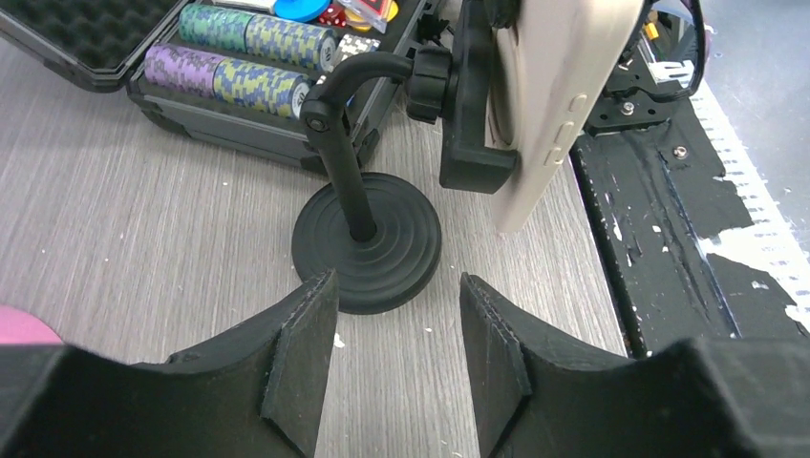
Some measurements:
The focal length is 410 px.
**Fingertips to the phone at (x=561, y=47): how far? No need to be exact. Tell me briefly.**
The Euclidean distance from the gripper fingertips to the phone at (x=561, y=47) is 9 centimetres.

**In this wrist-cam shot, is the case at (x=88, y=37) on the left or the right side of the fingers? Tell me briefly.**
Relative to my fingers, the case at (x=88, y=37) is on my left.

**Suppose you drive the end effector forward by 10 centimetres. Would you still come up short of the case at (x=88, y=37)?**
yes

